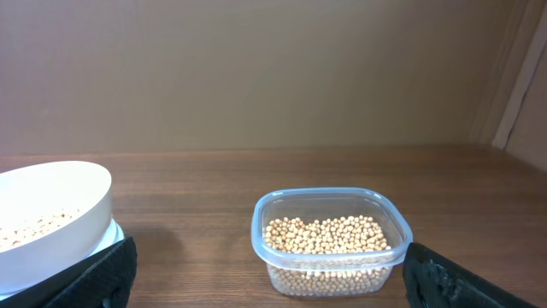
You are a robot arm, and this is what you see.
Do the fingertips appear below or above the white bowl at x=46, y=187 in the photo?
below
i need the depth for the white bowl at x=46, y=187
35.0 cm
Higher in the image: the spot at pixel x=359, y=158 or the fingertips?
the spot at pixel x=359, y=158
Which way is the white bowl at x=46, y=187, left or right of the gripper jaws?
left
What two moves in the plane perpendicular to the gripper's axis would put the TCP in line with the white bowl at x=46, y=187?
left by 28.7 cm / down by 11.4 cm
